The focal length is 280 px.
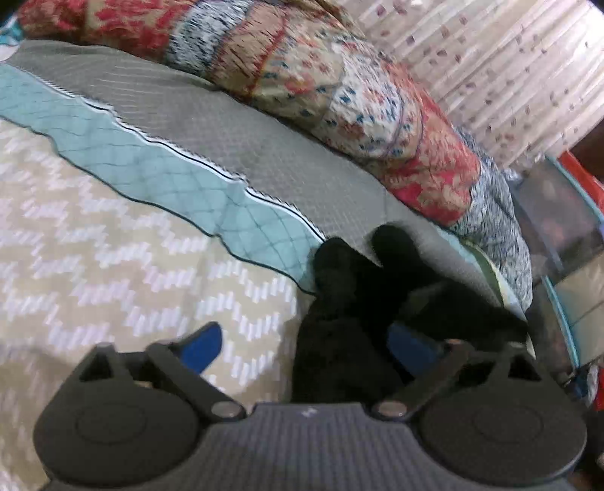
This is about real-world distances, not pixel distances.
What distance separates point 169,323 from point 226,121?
257 mm

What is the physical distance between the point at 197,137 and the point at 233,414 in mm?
280

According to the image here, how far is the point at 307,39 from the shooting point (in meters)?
0.36

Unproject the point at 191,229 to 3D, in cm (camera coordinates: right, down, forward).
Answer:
(-8.8, -2.2, 20.0)

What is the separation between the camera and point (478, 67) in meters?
0.78

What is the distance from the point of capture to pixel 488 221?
1.887ft

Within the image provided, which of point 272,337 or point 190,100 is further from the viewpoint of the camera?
point 190,100

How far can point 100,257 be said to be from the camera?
0.467ft

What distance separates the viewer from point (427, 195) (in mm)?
492

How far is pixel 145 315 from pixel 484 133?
1.40m

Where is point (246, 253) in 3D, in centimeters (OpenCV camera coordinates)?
(-4.9, -0.4, 22.2)

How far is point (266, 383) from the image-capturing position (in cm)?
17.0

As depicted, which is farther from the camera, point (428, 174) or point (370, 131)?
point (428, 174)

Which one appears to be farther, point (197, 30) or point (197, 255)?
point (197, 30)

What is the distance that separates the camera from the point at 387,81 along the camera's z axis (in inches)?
17.07

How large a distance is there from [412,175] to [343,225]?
22.6 centimetres

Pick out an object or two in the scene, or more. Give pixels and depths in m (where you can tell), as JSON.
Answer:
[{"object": "beige zigzag bedspread", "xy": [113, 242], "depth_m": 0.154}, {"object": "grey quilted band", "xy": [211, 125]}, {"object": "teal quilted strip", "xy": [159, 166], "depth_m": 0.213}, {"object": "black pants", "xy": [351, 317]}, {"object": "pale curtain", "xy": [491, 57], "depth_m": 0.723}]

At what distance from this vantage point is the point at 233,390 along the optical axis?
153 millimetres
